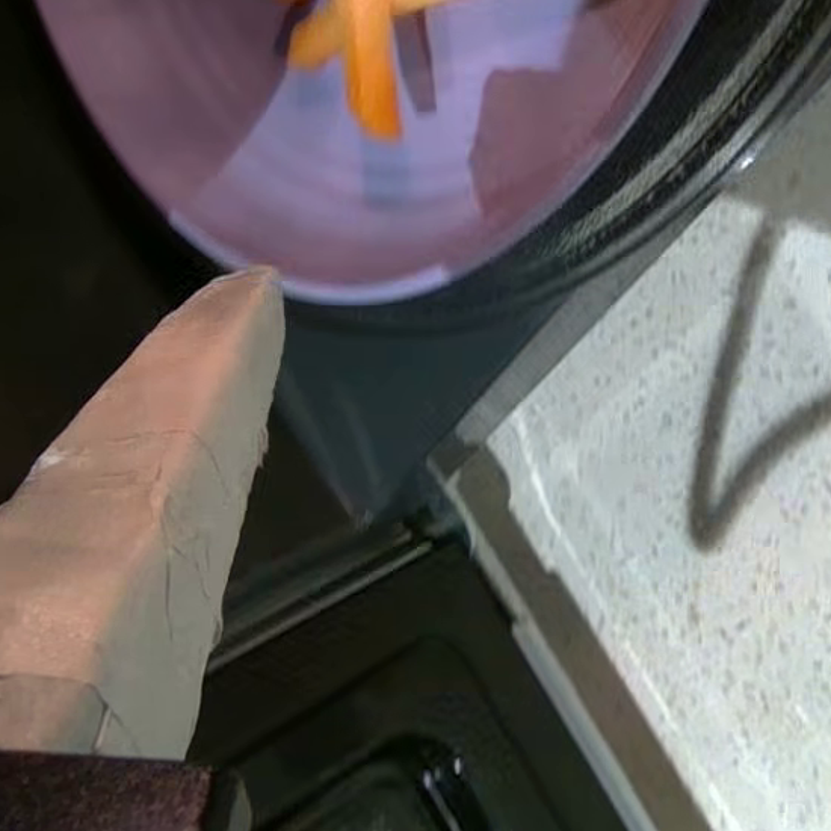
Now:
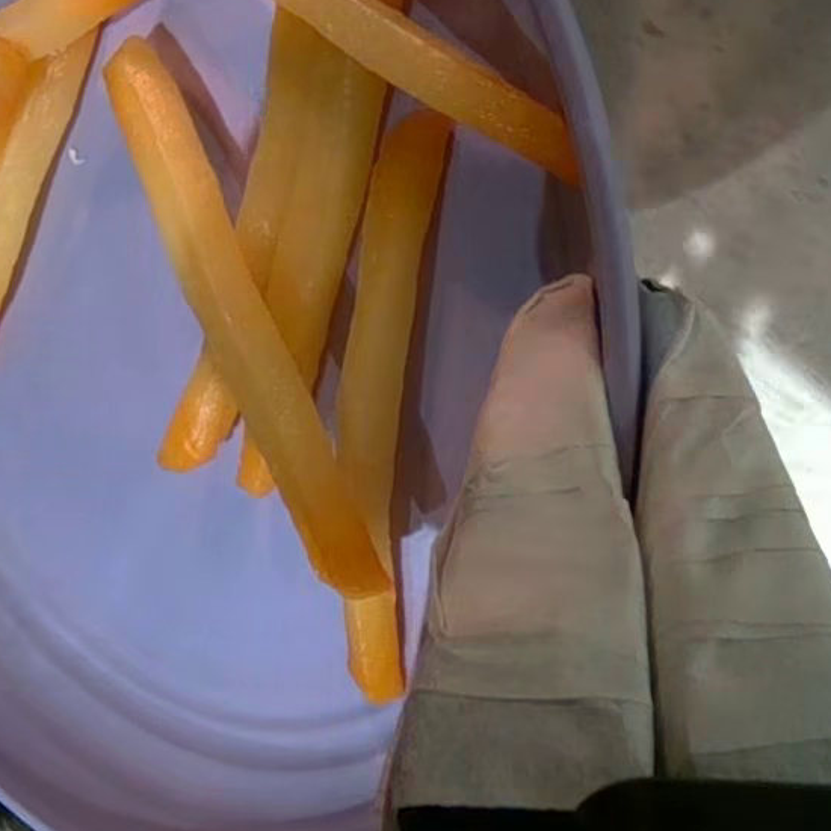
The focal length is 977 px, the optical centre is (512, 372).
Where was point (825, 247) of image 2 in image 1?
out of view
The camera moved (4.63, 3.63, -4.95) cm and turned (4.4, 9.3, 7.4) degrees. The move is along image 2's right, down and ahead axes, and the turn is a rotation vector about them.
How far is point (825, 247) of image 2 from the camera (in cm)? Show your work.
In image 1: out of view, so can't triangulate
Depth ≈ 22.2 cm
